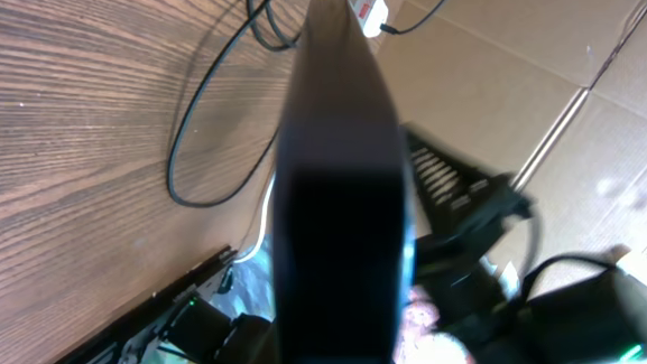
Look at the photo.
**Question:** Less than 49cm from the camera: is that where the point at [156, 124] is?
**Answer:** yes

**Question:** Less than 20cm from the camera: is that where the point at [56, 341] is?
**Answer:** no

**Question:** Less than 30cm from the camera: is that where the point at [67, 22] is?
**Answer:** yes

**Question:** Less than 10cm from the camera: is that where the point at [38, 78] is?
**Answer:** no

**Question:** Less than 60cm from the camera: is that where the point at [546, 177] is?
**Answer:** no

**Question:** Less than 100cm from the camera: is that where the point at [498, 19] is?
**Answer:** yes

